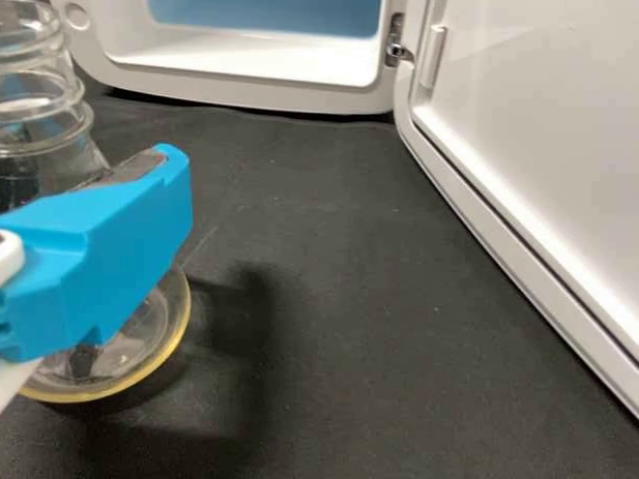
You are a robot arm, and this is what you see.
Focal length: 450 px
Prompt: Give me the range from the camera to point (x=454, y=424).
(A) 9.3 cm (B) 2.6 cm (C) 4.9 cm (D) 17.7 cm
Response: (D)

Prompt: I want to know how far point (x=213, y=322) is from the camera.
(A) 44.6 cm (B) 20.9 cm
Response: (B)

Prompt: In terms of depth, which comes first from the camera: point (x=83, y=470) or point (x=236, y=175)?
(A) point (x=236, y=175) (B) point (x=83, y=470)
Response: (B)

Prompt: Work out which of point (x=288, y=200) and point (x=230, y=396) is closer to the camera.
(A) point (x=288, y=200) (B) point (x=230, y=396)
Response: (B)

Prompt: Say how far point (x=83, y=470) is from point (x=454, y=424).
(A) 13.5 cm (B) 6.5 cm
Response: (A)

